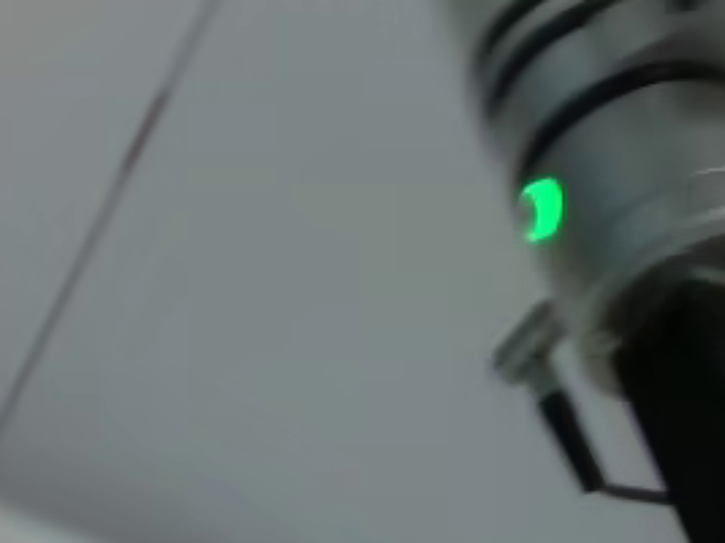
Question: Compute the depth difference, pixel (177,69) minus pixel (688,202).
Answer: 43.3 centimeters

Question: Estimate, in the real 3D scene, the distance from pixel (308,514) to pixel (433,17).
Answer: 27.0 centimeters

Question: Check whether the distance from the camera to pixel (308,514) exceeds 110 centimeters.
Answer: no

Question: From where this photo was taken, how far away is pixel (433,17)?
Answer: 84.0 centimeters

Question: What's the z-distance of pixel (335,177) from the camera?
Answer: 84.6 centimeters

